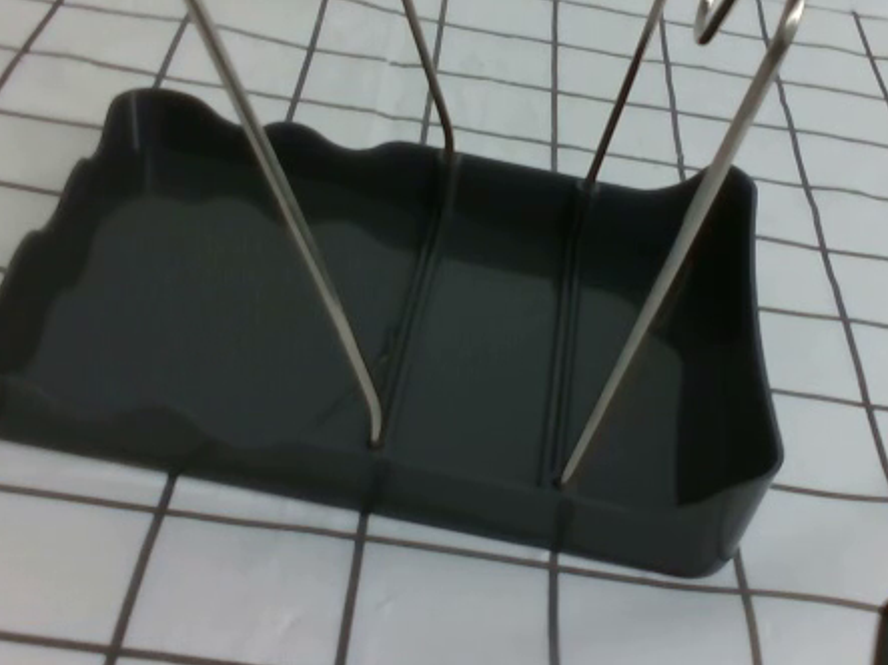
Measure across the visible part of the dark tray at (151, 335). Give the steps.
Actual size ≈ 21.9 cm
Opposite edges: (5, 275), (765, 380)
Size in pixels = √((765 - 5)² + (380 - 275)²) = 767 px
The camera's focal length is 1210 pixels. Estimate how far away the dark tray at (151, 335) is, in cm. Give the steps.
Distance from the camera = focal length · actual size / size in pixels = 1210 · 21.9 / 767 = 34.5 cm
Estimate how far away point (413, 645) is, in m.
0.296
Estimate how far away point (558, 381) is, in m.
0.371
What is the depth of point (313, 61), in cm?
48.4
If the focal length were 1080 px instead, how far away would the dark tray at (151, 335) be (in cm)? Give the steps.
Distance from the camera = focal length · actual size / size in pixels = 1080 · 21.9 / 767 = 30.8 cm
